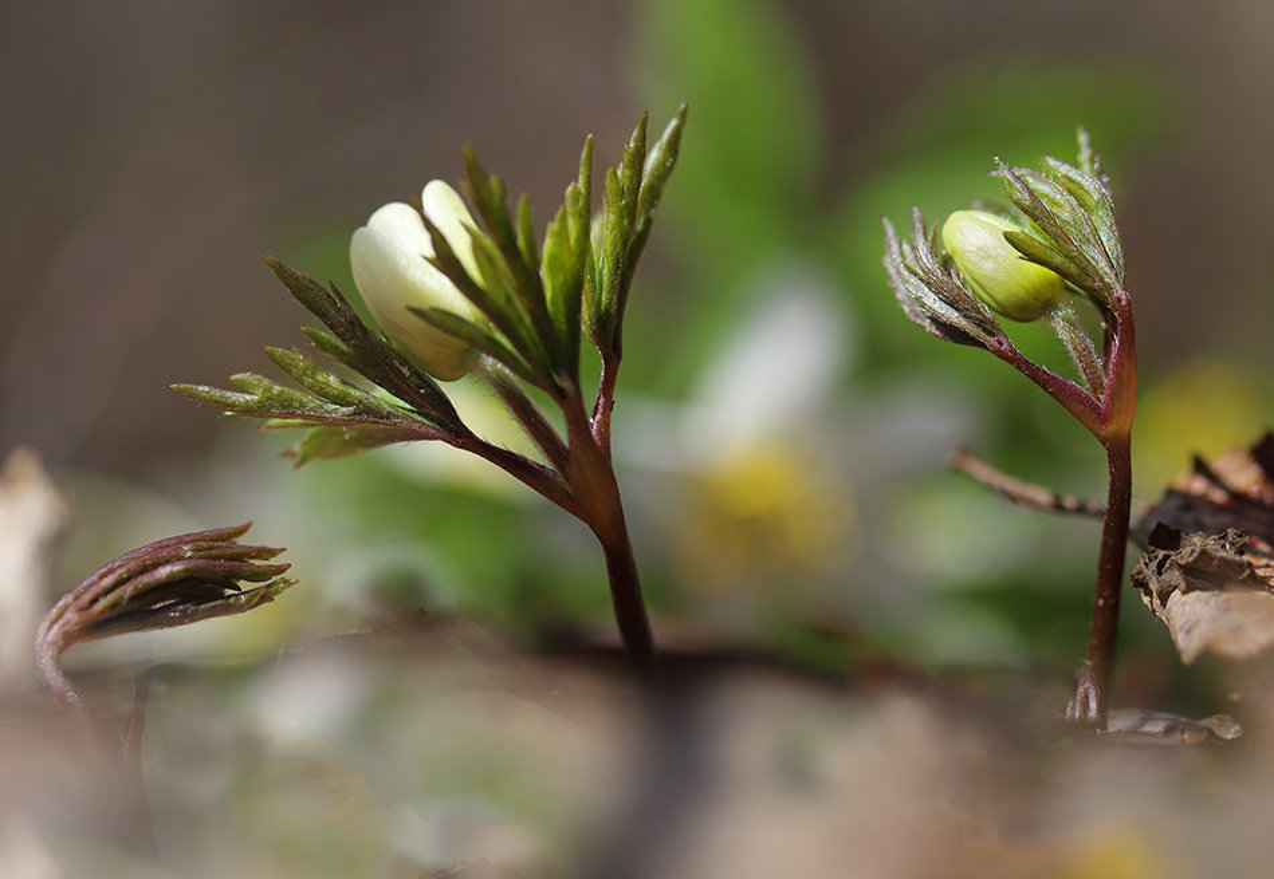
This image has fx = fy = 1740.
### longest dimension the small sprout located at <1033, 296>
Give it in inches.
1.7 in

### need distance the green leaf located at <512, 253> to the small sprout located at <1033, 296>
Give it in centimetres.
4.1 cm

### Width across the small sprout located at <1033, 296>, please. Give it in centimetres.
1.6 cm

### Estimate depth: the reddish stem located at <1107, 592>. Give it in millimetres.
141 mm

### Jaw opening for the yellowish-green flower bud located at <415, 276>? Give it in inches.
0.4 in

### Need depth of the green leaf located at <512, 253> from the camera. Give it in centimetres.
12.4 cm

